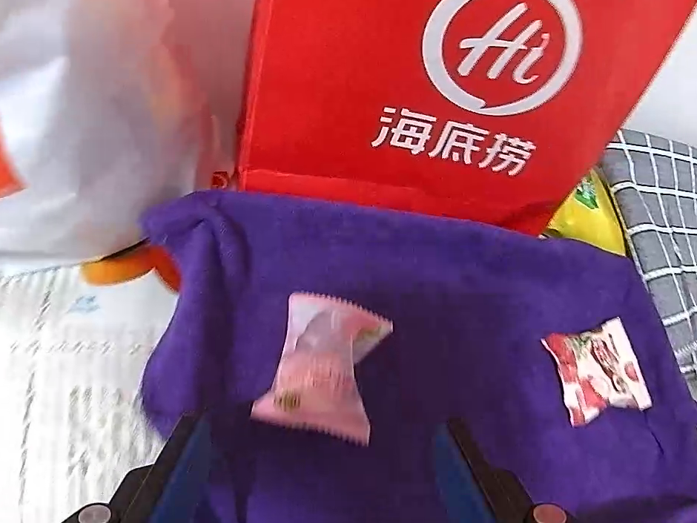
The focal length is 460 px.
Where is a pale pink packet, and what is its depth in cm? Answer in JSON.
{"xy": [331, 334], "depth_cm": 21.5}
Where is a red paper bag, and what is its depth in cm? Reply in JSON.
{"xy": [471, 0], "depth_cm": 15.7}
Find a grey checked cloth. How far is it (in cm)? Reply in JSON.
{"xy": [681, 201], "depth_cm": 34.2}
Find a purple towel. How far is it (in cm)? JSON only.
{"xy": [306, 519], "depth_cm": 18.7}
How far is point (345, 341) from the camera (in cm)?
21.3
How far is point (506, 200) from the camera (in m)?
0.269
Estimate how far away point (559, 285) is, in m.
0.302
